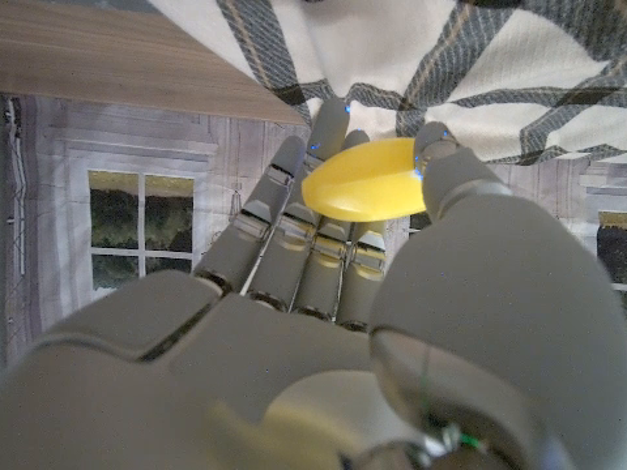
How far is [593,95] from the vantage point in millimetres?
263

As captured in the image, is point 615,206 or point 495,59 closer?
point 495,59

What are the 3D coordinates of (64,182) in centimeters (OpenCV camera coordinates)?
(-41.0, -8.0, 52.3)

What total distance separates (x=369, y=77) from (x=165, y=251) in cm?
43.4

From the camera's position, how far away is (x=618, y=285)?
1.577 ft

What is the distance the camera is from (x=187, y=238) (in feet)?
1.739

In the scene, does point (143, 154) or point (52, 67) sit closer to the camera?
point (52, 67)

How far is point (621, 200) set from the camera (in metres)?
0.484

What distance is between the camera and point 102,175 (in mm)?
524

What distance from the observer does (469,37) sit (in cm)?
20.4

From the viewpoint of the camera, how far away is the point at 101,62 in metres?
0.347

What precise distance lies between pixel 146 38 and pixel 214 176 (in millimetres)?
251

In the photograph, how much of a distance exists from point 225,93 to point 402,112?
0.743 feet

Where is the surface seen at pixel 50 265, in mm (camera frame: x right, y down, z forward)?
(-446, 50, 536)

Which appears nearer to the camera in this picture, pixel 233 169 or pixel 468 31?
pixel 468 31

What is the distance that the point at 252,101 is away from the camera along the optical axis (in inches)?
16.04

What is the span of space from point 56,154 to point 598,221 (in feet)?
3.091

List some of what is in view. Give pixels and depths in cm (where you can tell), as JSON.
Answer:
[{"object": "banana", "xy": [362, 182]}, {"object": "scarf", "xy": [541, 65], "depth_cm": 21.6}]
